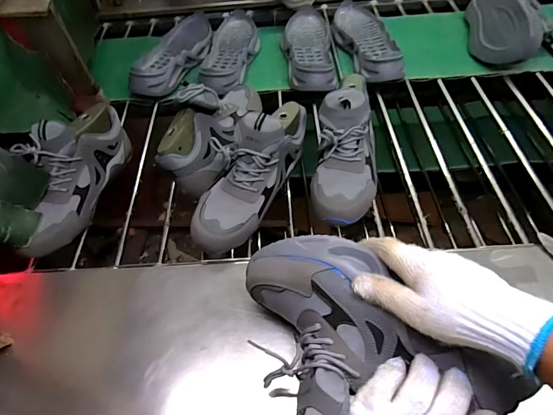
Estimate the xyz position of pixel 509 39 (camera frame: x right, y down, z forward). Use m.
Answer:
(0.477, -0.345, 0.763)

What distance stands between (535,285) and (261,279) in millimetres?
364

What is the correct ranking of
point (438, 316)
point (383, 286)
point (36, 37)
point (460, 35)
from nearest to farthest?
1. point (438, 316)
2. point (383, 286)
3. point (36, 37)
4. point (460, 35)

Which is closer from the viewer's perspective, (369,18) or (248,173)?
(248,173)

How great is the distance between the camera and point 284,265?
38.2 centimetres

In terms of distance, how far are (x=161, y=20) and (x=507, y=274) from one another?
1.05 meters

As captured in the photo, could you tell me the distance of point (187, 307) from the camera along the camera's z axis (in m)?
0.47

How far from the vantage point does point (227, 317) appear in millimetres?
458

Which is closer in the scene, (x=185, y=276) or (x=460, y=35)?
(x=185, y=276)

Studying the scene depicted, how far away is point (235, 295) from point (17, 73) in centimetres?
53.9

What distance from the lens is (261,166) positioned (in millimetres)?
530

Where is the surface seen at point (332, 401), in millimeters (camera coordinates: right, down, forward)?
(47, 166, 302)

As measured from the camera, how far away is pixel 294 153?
601mm

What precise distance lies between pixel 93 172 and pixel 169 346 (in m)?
0.33

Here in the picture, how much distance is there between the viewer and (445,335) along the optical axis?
0.30 m

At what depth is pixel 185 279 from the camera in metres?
0.49

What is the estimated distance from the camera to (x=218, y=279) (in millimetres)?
498

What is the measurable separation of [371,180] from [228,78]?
0.41 meters

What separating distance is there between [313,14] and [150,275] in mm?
801

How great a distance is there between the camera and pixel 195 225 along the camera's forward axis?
0.51m

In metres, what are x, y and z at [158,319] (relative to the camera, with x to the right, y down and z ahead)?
(-0.162, 0.153, 0.468)

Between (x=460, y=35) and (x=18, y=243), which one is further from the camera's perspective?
(x=460, y=35)

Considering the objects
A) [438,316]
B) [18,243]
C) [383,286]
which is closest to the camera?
[438,316]
